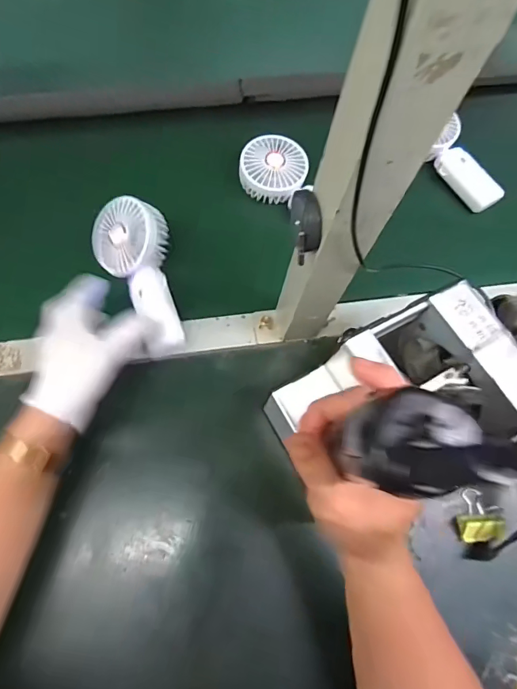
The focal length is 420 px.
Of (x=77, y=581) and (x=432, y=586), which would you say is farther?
(x=432, y=586)

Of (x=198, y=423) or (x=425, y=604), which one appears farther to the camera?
(x=198, y=423)

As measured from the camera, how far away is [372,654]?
12.42 inches

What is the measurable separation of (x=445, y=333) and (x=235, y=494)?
26.5cm

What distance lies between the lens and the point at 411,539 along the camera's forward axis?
43.7 cm

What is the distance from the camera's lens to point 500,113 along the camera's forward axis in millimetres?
784

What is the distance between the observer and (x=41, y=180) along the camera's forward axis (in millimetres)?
531

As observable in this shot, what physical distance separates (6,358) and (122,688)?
0.329 m

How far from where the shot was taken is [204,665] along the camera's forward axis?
41.4cm

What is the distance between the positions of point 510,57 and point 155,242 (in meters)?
1.243

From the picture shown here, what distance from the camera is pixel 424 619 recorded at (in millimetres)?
309

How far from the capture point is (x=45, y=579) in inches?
14.34

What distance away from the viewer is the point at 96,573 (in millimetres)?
390

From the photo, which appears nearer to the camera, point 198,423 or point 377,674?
point 377,674

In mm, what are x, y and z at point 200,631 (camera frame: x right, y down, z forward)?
(-58, 270, 420)

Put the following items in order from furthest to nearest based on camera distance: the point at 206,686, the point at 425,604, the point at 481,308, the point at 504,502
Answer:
the point at 504,502 → the point at 206,686 → the point at 481,308 → the point at 425,604

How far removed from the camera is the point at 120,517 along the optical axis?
41.1 cm

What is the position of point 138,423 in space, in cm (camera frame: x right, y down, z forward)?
(-12.6, 7.9, 43.0)

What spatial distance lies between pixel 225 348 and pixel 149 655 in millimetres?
294

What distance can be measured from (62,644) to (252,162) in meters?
0.538

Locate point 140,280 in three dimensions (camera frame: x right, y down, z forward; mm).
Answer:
(-132, -72, 449)

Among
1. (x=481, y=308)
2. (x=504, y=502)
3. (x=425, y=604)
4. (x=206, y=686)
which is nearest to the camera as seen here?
(x=425, y=604)

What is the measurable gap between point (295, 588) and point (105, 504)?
209mm
